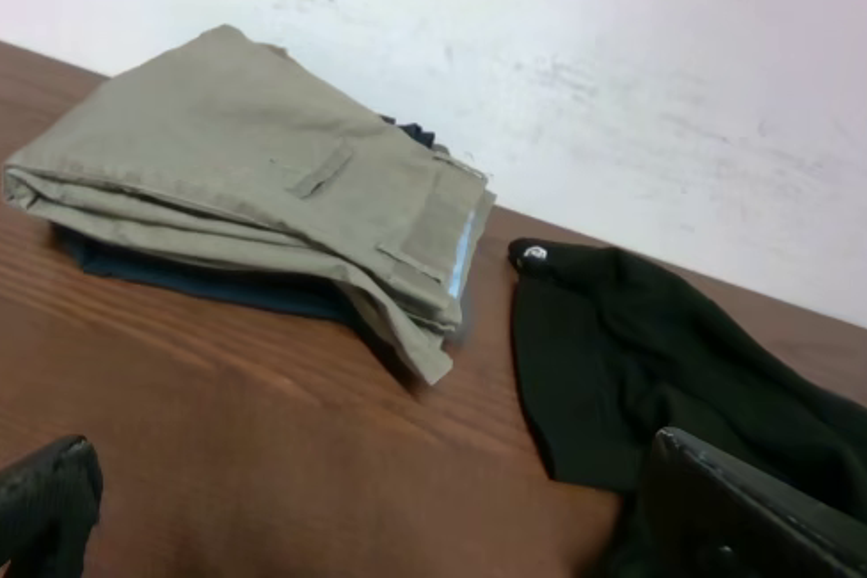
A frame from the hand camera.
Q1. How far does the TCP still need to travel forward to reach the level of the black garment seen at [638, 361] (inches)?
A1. 10.6

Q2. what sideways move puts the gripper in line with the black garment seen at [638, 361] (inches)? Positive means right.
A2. 7.6

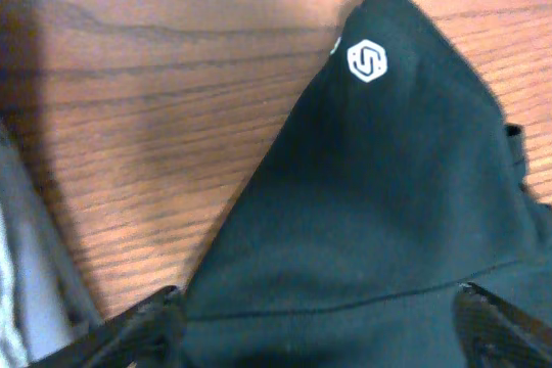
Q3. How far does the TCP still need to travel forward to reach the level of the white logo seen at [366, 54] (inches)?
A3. 3.9

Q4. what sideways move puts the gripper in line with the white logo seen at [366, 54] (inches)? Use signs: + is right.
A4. 0.9

